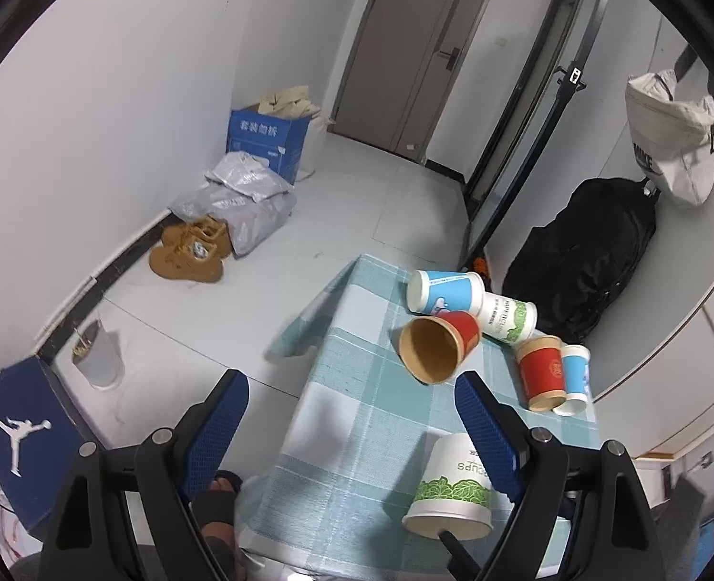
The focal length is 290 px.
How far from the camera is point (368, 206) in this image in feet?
4.71

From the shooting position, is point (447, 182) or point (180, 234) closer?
point (180, 234)

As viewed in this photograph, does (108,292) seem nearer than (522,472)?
No

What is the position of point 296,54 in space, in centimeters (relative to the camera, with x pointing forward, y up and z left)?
(121.6, 131.1, 32.4)

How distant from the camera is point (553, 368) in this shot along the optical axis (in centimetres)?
28.8

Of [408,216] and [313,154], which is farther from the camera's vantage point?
[408,216]

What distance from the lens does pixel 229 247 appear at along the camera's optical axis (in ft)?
2.89

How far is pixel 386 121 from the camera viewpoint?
6.913 ft

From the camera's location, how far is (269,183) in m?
1.01

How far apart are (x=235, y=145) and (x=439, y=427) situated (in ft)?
3.99

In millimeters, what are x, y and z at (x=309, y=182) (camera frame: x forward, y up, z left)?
(1445, 561, 243)

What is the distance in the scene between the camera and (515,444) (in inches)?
2.57

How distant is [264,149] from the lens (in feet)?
3.41

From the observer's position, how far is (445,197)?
1.88 metres

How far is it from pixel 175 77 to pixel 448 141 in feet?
6.79

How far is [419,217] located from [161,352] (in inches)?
53.22

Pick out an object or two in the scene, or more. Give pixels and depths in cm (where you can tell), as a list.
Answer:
- blue box [265,135]: 100.2 cm
- white bin [98,360]
- shoebox [17,426]
- black bag [584,255]: 44.8 cm

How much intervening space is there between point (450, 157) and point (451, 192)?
425 mm
